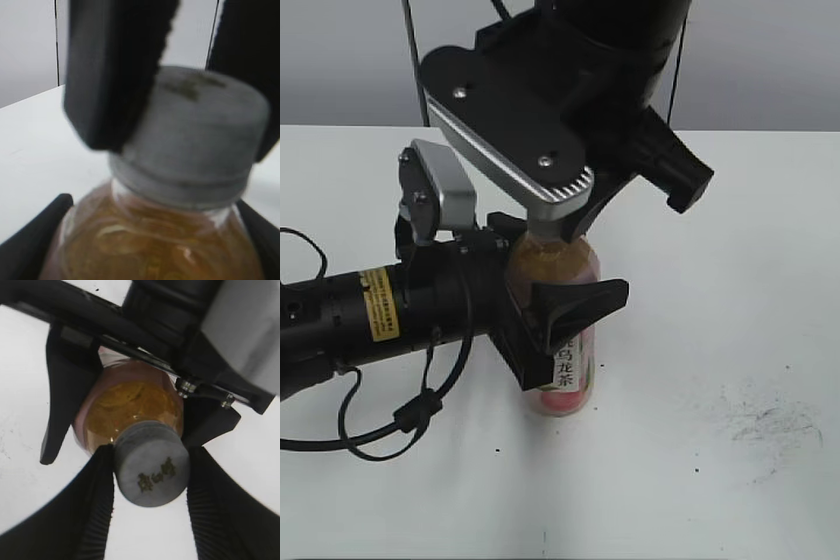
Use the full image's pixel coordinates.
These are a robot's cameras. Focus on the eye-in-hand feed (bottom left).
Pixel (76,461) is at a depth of 34.0 cm.
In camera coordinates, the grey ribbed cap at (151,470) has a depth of 10.3 cm.
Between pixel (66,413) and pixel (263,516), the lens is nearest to pixel (263,516).
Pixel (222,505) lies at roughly 7.6 cm from the camera.
